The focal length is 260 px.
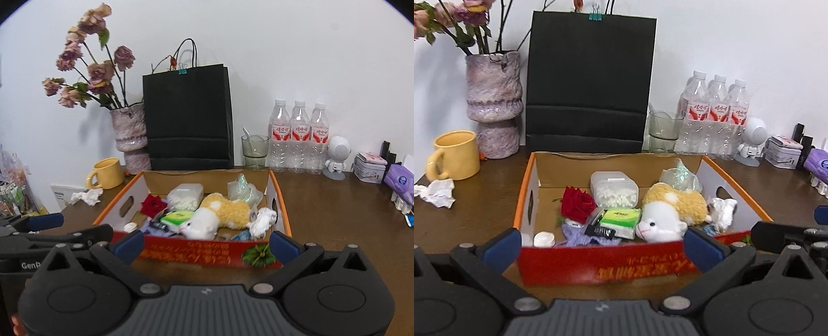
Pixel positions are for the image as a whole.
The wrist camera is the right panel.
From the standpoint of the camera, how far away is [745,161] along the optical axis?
67.6 cm

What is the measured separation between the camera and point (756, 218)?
33.2 cm

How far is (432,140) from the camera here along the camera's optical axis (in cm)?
59.6

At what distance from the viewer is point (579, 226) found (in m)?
0.346

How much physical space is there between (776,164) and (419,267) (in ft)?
2.731

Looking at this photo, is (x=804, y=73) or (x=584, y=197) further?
(x=804, y=73)

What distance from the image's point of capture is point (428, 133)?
1.920 ft

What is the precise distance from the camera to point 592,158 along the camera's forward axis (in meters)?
0.444

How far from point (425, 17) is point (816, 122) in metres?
1.147

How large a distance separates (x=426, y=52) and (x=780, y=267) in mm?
790

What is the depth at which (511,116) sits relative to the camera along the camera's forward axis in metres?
0.501

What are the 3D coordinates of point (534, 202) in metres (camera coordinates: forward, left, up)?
(0.371, 0.131, -0.052)

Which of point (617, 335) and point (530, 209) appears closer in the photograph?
point (617, 335)

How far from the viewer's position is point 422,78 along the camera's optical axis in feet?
1.690

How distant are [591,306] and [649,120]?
23.61 inches

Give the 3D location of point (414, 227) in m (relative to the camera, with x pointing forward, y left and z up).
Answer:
(0.297, 0.322, -0.096)

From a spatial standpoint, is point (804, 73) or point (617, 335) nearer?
point (617, 335)
